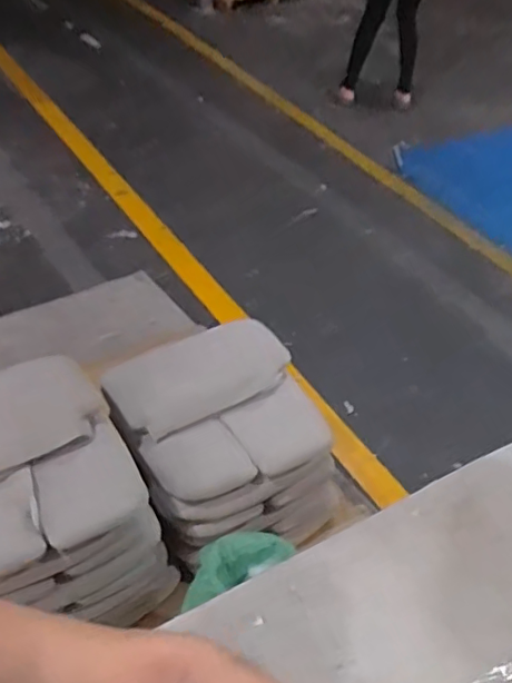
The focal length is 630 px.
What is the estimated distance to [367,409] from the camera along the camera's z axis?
2133mm

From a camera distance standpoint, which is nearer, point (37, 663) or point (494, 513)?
point (37, 663)

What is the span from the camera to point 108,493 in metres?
1.157

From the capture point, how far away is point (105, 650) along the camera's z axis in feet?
1.171

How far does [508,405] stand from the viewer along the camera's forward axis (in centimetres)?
230.1

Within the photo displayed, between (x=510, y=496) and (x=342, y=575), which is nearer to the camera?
(x=342, y=575)

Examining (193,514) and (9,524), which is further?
(193,514)

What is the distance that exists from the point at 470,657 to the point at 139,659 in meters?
0.530

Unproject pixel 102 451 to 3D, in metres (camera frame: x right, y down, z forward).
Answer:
(-0.303, 0.224, 1.234)

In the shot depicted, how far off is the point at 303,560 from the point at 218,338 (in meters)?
0.861

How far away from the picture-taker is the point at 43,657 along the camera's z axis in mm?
359

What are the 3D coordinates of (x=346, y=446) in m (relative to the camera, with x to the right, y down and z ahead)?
(0.274, 0.330, 1.888)

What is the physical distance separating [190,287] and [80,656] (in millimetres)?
2274

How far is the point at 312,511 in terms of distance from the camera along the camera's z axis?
1.535m

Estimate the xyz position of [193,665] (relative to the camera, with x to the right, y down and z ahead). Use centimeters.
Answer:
(-3.8, 19.1, 34.0)

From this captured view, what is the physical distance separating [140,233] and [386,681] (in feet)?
8.133

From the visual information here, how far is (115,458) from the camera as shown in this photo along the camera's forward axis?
1219 mm

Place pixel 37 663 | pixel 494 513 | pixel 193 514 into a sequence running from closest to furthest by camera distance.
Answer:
1. pixel 37 663
2. pixel 494 513
3. pixel 193 514

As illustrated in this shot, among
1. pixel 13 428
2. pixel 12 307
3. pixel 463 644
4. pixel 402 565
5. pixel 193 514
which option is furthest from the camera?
pixel 12 307

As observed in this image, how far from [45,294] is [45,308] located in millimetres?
117

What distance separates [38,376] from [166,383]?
327 millimetres

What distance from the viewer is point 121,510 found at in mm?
1132

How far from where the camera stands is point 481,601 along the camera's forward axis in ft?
2.538
